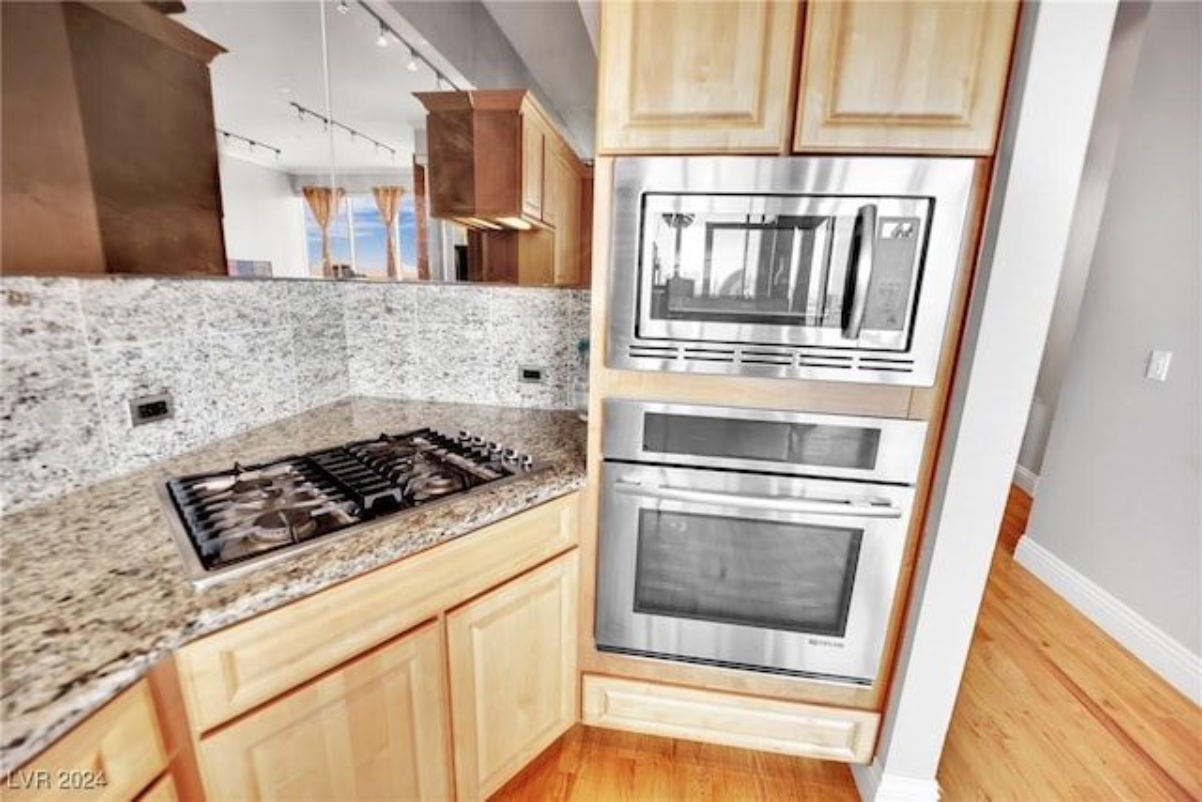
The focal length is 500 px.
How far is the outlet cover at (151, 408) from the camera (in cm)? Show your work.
Opposite edges: (130, 413), (173, 403)
True span: about 10.6 cm
Apparent span = sqrt((173 - 130)^2 + (413 - 403)^2) = 44 px
Depth = focal length * true span / apparent span = 500 * 10.6 / 44 = 120.5 cm
